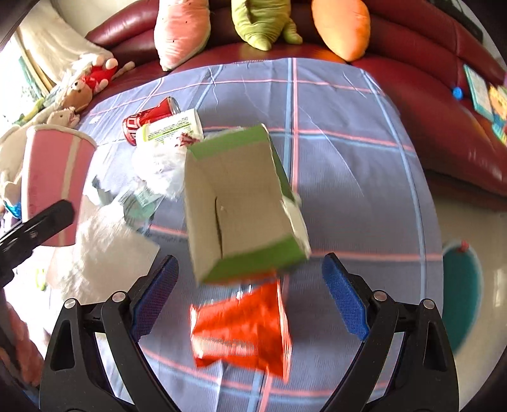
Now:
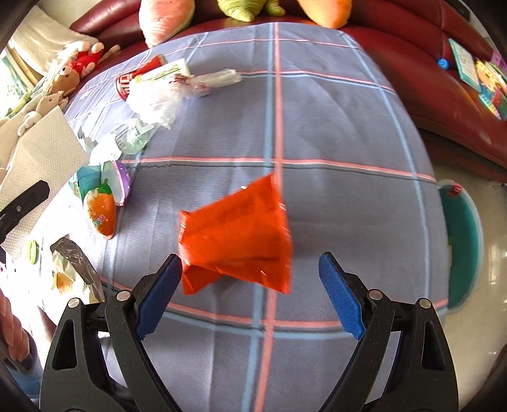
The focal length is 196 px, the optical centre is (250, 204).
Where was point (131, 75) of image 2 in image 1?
[138, 120]
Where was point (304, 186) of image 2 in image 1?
[311, 281]
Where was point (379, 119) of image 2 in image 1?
[397, 195]
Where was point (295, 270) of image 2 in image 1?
[293, 354]
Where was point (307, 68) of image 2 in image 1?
[326, 125]
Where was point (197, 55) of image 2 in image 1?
[210, 96]
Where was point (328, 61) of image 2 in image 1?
[349, 114]
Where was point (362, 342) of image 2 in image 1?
on the gripper
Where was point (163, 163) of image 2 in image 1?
[173, 235]
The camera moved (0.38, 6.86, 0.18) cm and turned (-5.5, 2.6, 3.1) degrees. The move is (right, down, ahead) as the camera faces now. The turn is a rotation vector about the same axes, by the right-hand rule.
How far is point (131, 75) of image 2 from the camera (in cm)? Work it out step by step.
Match in image 1: (138, 120)
Lens distortion: too large to triangulate
Depth ≈ 22.2 cm
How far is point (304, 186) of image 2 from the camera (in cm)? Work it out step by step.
Match in image 1: (311, 281)
Lens distortion: too large to triangulate
Depth ≈ 17.5 cm
